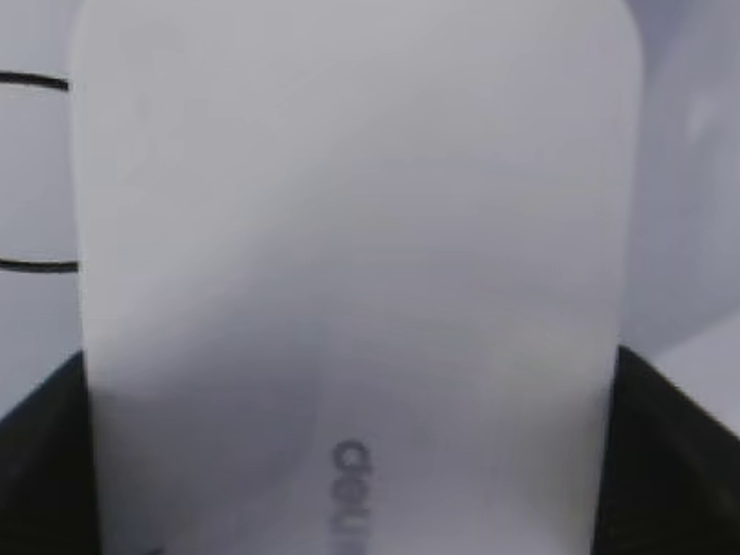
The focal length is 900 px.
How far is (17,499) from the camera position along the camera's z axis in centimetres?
8.4

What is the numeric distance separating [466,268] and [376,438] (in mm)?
24

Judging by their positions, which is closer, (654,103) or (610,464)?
(610,464)

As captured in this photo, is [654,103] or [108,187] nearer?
[108,187]

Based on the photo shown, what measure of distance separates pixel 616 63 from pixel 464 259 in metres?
0.026

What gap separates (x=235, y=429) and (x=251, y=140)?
0.114 feet

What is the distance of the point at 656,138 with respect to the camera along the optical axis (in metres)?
0.130

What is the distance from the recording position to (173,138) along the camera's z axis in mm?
93

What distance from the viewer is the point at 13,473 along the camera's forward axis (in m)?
0.087

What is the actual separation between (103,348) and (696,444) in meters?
0.064

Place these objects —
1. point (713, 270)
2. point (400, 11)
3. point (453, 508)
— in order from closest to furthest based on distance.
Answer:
point (400, 11)
point (453, 508)
point (713, 270)

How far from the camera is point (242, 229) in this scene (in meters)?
0.097

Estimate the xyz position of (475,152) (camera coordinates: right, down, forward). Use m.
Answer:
(0.011, -0.013, 0.095)

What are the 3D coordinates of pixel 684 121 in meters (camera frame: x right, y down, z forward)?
(0.045, -0.022, 0.128)

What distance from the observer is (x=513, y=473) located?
10.9 cm

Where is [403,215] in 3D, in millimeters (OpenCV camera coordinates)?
(4, -7, 97)

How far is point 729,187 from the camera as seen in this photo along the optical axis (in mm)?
132

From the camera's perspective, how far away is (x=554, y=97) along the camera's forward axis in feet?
0.307

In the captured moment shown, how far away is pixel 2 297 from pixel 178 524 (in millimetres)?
60

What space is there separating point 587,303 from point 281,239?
3.5 cm

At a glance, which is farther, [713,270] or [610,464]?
[713,270]

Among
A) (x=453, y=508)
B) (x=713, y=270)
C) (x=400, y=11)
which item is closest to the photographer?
(x=400, y=11)

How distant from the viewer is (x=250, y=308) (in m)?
0.100
